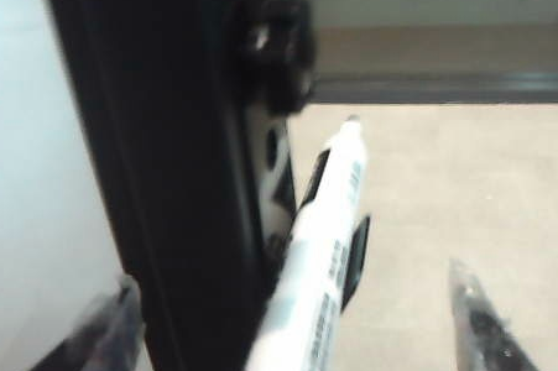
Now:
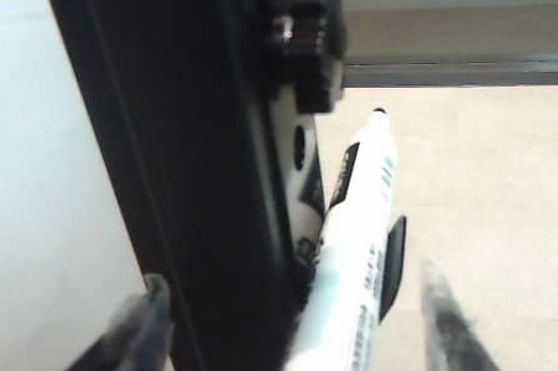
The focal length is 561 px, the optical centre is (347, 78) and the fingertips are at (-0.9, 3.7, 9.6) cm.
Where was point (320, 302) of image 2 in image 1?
[287, 290]
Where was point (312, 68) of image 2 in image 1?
[282, 76]
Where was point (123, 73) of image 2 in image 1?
[114, 77]
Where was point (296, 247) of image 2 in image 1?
[267, 243]
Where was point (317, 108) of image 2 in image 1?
[285, 110]
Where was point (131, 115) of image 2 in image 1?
[120, 116]
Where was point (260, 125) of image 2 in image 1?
[235, 126]
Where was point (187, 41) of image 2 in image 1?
[172, 48]
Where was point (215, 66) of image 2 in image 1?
[196, 71]
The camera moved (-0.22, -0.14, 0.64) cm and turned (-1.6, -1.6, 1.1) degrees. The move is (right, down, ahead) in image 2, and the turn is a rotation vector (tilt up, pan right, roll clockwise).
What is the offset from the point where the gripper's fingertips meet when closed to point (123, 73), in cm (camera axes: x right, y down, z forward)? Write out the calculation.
Match in image 1: (114, 77)
Lens distortion: small
With the camera's turn undone = (114, 77) rotated by (1.6, 1.6, -1.1) degrees = (132, 66)
Parallax in x = 132 − 123 = 9 px, too small to triangulate
Estimated depth ≈ 8.4 cm
Right of the camera = (x − centre x) × depth / focal length = (123 − 347) × 8.4 / 561 = -3.4 cm
Down from the camera = (y − centre y) × depth / focal length = (73 − 78) × 8.4 / 561 = -0.1 cm
Offset = (right, down, depth) − fingertips = (-3.4, -0.1, 8.4) − (-0.9, 3.7, 9.6) = (-2.5, -3.8, -1.2) cm
Between the fingers? no
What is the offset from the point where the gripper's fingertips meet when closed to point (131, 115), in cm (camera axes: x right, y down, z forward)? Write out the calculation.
Match in image 1: (120, 116)
Lens distortion: small
With the camera's turn undone = (120, 116) rotated by (1.6, 1.6, -1.1) degrees = (139, 104)
Parallax in y = 104 − 115 = -11 px
Pixels from centre = 104 − 78 = 26 px
Depth = (focal length × move down − pixels from centre × move ahead) / parallax = (561 × (-0.14) − 26 × 0.64) / (-11) = (-78.54 − 16.64) / (-11) = -95.18 / (-11) = 8.7 cm
Right of the camera = (x − centre x) × depth / focal length = (131 − 347) × 8.7 / 561 = -3.3 cm
Down from the camera = (y − centre y) × depth / focal length = (115 − 78) × 8.7 / 561 = 0.6 cm
Offset = (right, down, depth) − fingertips = (-3.3, 0.6, 8.7) − (-0.9, 3.7, 9.6) = (-2.4, -3.1, -0.9) cm
Between the fingers? no
